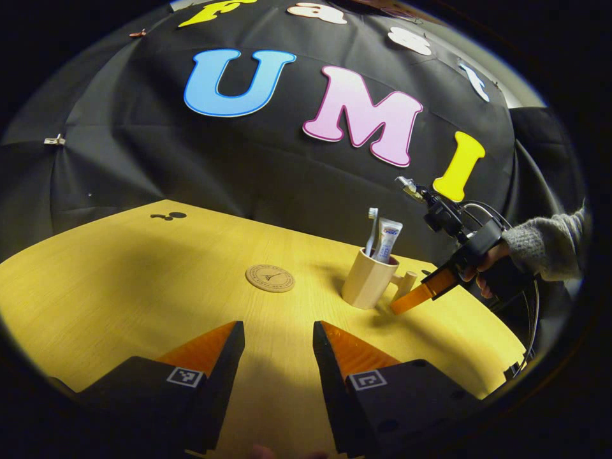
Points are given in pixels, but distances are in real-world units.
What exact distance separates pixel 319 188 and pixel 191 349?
59.4cm

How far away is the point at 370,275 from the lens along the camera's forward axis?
31.8cm

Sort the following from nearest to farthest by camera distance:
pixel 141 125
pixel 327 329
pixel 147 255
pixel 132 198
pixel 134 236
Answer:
pixel 327 329, pixel 147 255, pixel 134 236, pixel 141 125, pixel 132 198

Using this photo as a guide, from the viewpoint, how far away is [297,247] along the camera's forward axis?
55.4 centimetres

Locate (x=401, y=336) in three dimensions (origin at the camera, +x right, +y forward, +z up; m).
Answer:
(0.160, 0.262, -0.193)

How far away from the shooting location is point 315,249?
0.574 m

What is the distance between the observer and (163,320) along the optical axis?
174 mm

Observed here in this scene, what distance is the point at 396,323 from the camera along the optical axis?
0.300 metres

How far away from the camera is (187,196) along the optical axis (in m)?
0.606

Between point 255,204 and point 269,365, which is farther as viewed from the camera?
point 255,204

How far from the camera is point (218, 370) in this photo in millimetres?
70

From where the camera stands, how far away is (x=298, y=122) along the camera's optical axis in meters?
0.515

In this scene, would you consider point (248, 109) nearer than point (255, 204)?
Yes

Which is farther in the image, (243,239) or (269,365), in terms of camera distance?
(243,239)

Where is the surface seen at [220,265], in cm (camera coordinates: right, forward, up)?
(-15.7, 34.9, -7.6)

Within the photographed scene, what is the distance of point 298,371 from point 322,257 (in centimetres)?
37.8

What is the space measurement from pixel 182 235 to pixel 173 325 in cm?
28.7

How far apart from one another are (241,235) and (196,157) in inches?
12.96

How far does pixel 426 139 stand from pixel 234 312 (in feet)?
2.544

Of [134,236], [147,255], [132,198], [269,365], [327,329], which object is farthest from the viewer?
[132,198]

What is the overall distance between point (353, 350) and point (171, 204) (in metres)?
0.705

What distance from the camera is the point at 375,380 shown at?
0.062 metres

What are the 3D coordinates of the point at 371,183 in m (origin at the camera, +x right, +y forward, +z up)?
(0.212, 0.618, 0.167)
